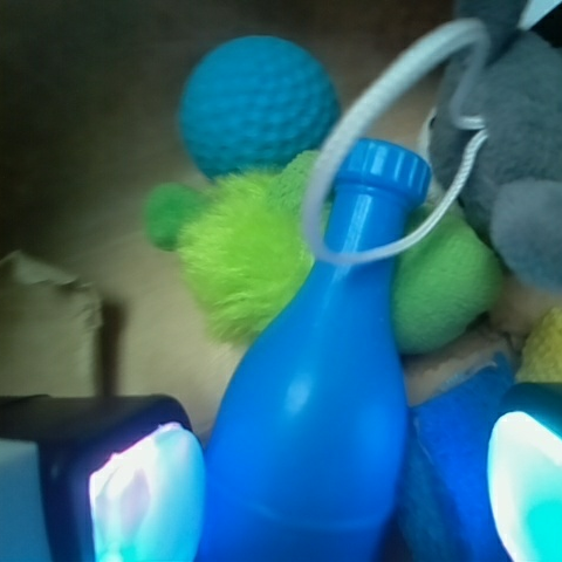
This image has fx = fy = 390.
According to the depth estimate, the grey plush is 6 centimetres from the camera.
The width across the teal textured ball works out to 4 centimetres.
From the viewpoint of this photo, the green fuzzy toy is 7 centimetres away.
